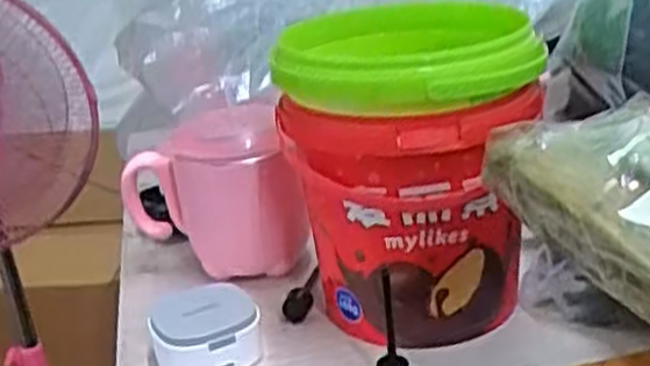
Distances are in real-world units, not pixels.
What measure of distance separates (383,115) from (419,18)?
3.64 inches

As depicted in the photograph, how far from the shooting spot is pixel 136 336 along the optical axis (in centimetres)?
47.7

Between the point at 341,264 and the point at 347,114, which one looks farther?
the point at 341,264

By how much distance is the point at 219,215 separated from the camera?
57.5 cm

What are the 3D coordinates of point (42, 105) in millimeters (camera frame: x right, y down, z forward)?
(-327, -90, 1038)

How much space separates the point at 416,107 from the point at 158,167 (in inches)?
7.76

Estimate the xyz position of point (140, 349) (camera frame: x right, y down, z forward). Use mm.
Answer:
(-97, 88, 473)

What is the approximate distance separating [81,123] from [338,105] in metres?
0.746

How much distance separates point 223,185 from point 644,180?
30.8 cm

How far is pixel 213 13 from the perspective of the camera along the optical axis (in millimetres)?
650

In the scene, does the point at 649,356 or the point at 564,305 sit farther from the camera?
the point at 564,305

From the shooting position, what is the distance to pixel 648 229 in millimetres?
251

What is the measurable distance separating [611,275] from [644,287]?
1.9cm

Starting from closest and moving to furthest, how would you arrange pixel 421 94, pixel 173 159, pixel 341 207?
pixel 421 94
pixel 341 207
pixel 173 159

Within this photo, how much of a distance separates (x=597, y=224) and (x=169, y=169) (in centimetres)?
31.8

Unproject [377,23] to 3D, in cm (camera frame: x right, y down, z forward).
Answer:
(2.8, -8.7, 48.2)

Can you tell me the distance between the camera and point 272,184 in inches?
20.07

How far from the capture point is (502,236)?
0.446 metres

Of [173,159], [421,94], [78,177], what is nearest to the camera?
[421,94]

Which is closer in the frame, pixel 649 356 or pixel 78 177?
pixel 649 356

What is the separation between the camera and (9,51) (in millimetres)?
926

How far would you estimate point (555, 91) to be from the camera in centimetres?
51.6

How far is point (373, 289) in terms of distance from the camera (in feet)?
1.463
